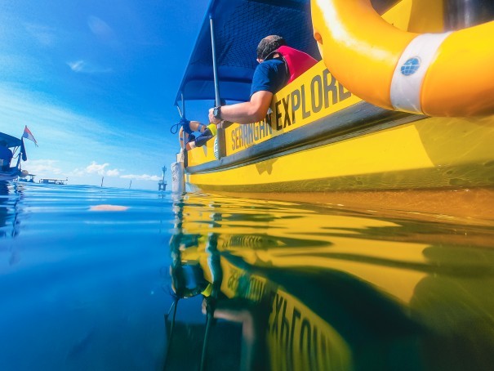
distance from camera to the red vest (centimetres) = 204
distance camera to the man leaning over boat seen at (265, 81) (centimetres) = 195
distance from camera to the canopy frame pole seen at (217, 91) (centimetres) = 276
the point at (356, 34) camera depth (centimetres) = 114
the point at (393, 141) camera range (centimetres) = 134
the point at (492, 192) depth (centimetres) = 118
